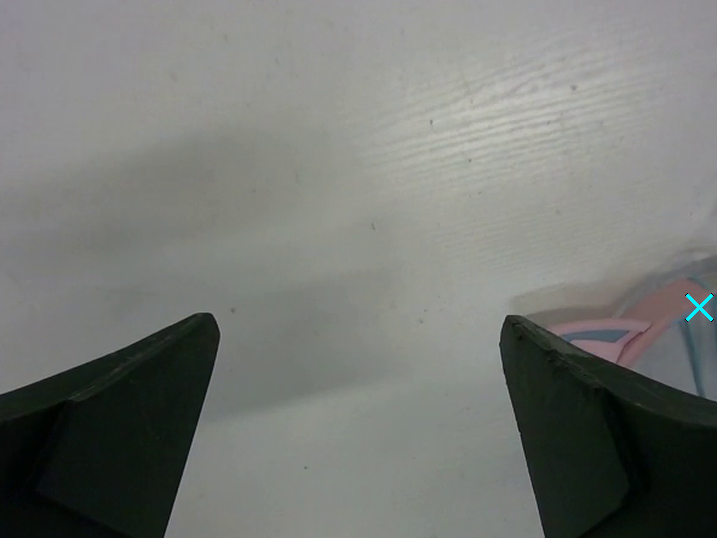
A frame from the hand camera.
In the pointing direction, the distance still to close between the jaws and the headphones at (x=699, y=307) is 6.8 cm.
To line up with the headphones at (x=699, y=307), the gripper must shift right.
